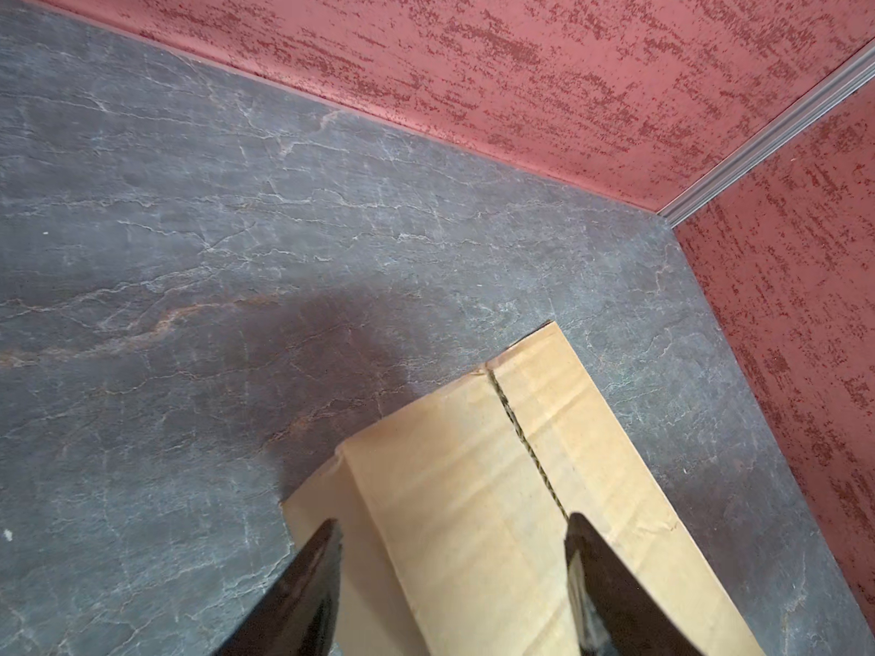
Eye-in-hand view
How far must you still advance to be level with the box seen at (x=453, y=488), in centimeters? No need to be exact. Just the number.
3
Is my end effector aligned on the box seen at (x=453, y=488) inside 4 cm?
Yes
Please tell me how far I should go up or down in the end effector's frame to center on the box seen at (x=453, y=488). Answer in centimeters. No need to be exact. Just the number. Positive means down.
2
